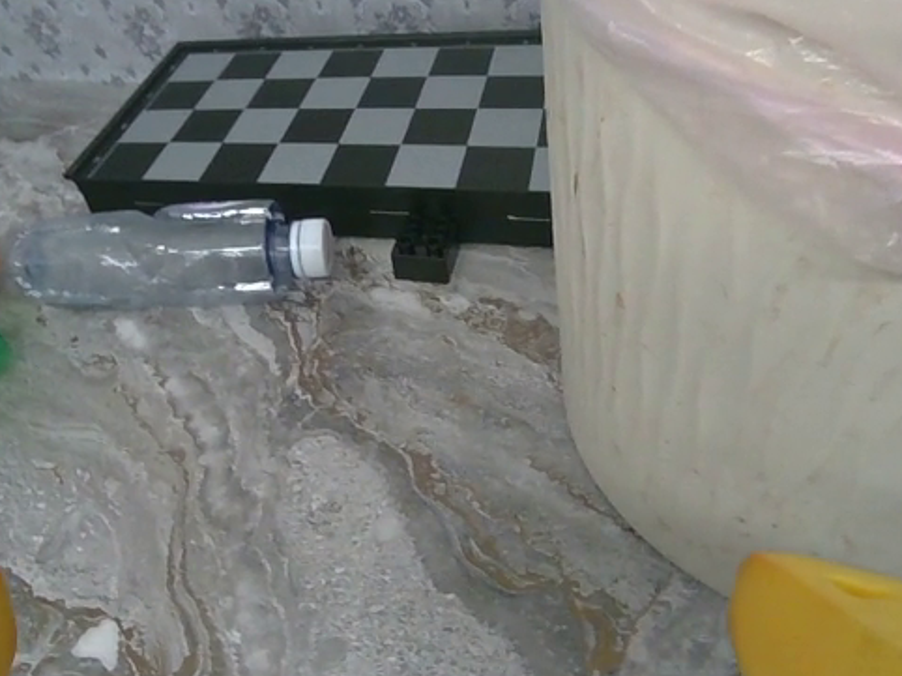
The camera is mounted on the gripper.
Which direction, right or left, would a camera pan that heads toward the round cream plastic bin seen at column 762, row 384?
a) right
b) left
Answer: a
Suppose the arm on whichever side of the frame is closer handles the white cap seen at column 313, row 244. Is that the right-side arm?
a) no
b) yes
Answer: a
